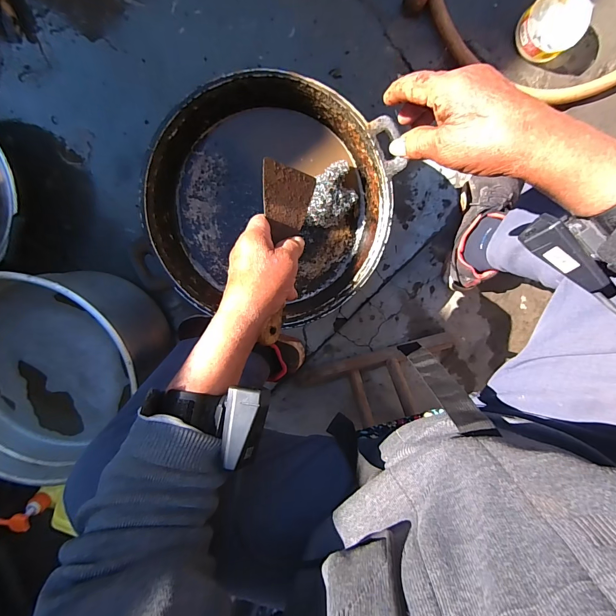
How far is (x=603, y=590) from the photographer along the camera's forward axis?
0.460 ft

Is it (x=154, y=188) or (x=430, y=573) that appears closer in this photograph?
(x=430, y=573)

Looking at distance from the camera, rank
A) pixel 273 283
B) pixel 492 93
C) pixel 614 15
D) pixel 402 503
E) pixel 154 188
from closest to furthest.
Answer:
pixel 492 93
pixel 402 503
pixel 273 283
pixel 154 188
pixel 614 15

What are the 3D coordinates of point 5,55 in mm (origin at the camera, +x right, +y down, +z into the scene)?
(-610, -510, 671)

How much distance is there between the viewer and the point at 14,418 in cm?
67.2

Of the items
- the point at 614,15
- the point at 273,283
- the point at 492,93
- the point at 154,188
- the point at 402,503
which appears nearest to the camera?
the point at 492,93

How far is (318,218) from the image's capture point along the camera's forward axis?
0.56m

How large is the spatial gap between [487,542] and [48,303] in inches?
28.70

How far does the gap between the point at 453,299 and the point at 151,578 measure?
694 millimetres

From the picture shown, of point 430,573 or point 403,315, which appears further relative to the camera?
point 403,315

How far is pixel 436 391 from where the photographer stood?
39.0 cm

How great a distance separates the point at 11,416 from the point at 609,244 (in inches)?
36.86

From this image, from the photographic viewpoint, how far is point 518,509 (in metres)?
0.19

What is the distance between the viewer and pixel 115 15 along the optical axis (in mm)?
654

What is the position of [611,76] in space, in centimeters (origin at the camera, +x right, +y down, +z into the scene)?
(58.4, -44.6, 62.8)

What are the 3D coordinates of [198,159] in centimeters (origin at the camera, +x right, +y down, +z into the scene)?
(-18.8, -25.6, 57.2)

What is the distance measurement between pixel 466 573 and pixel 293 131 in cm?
59.5

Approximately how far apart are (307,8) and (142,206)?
506mm

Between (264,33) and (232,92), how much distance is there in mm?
251

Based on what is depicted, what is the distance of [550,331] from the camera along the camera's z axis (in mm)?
379

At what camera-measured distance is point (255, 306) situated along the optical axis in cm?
31.1

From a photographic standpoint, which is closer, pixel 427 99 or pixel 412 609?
pixel 412 609

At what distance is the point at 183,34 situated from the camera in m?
0.66
